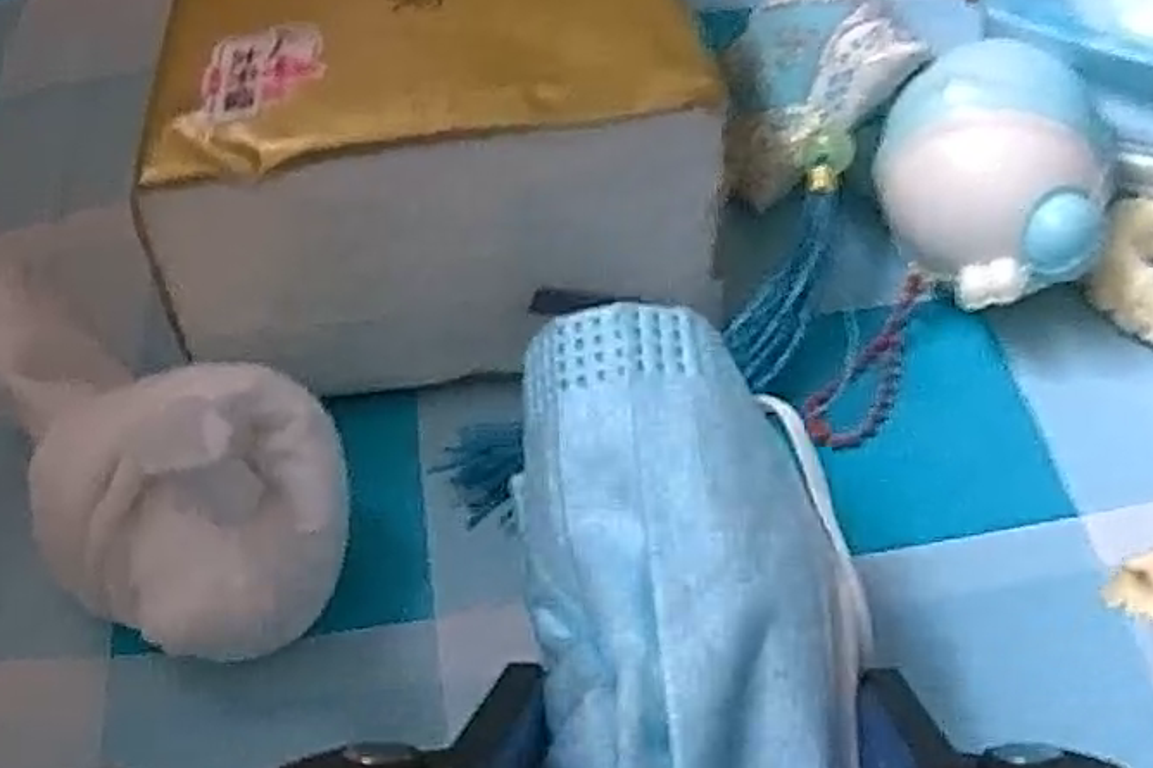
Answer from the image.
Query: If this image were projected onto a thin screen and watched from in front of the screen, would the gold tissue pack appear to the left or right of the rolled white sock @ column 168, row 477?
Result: Right.
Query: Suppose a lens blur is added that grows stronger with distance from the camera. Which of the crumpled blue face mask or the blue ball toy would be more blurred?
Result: The blue ball toy.
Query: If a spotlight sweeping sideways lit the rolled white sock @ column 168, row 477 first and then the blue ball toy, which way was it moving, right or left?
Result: Right.
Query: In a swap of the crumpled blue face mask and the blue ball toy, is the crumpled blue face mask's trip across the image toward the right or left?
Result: Right.
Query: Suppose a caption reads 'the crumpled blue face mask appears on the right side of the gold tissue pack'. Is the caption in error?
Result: No.
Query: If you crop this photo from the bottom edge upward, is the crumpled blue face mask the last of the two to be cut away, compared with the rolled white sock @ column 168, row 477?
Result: No.
